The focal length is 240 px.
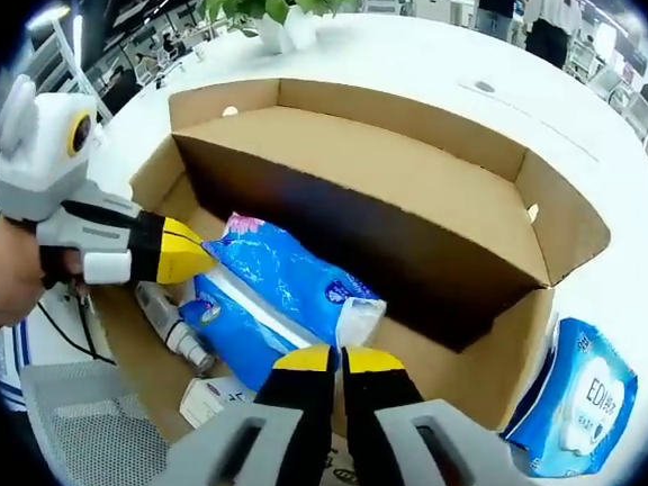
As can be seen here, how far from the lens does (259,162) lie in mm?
129

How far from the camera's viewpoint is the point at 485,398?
0.066 meters

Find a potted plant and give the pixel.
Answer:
(282, 9)

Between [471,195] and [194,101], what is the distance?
252 mm

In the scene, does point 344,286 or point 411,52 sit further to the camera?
point 411,52

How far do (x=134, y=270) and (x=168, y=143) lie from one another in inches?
5.11

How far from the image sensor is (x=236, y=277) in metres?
0.143

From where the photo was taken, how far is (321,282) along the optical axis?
0.446 feet

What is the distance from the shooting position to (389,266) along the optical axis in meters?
0.129

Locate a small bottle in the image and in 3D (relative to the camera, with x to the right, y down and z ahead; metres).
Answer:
[168,326], at (-0.126, 0.067, 0.152)

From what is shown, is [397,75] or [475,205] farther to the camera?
[397,75]

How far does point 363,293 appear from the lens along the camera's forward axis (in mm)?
140

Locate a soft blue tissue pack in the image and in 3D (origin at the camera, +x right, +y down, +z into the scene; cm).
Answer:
(275, 279), at (-2.8, 2.1, 13.5)

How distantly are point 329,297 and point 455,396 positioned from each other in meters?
0.094

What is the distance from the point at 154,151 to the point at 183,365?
0.187m

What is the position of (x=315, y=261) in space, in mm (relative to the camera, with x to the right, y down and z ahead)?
(-5, 11, 143)

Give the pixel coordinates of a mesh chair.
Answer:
(78, 425)

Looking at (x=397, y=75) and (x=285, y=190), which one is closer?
(x=285, y=190)

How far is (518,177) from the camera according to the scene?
157 mm

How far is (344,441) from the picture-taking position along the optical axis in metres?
0.119

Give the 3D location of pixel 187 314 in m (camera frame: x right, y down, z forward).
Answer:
(-0.098, 0.051, 0.144)

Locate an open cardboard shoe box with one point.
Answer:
[556, 217]
